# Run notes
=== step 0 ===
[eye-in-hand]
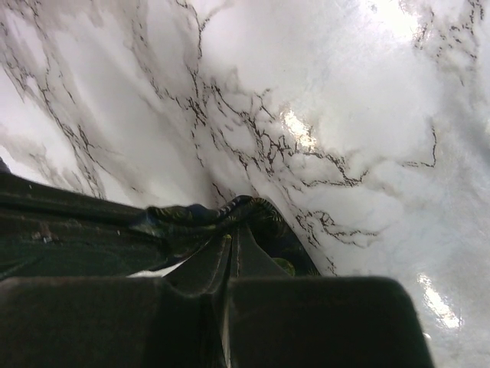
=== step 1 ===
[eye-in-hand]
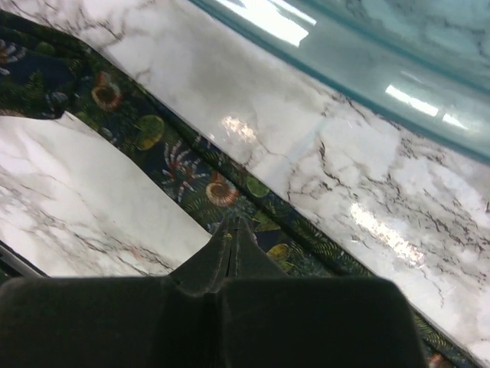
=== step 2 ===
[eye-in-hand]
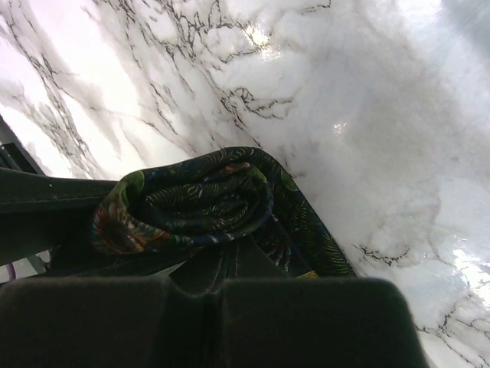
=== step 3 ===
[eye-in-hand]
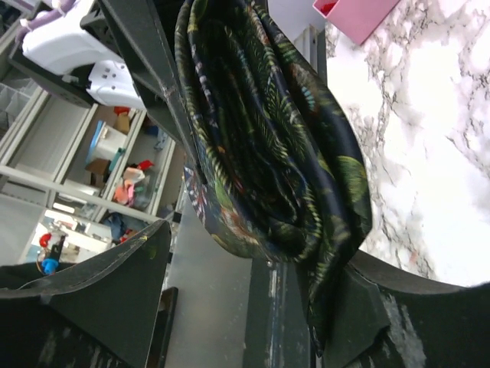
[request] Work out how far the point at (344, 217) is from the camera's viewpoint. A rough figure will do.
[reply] 8cm.
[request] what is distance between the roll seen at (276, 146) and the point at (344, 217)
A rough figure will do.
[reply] 3cm.
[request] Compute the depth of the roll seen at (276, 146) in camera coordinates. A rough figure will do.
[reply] 10cm.
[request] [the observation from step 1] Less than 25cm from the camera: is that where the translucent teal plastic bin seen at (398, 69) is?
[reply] Yes.
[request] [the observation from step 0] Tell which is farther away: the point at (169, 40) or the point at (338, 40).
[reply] The point at (169, 40).
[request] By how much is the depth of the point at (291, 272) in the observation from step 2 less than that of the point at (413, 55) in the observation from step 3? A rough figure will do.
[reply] 21cm.
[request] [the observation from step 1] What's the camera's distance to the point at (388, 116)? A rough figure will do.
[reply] 15cm.
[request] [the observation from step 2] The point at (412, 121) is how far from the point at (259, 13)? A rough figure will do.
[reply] 7cm.
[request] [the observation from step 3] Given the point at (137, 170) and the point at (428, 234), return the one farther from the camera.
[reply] The point at (137, 170).
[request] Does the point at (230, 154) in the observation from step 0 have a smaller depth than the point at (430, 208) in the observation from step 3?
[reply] Yes.
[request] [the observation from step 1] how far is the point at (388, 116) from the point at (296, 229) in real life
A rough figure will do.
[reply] 8cm.
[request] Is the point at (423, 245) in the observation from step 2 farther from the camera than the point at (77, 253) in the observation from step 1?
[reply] No.
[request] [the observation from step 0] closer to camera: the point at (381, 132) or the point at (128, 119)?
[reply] The point at (381, 132).
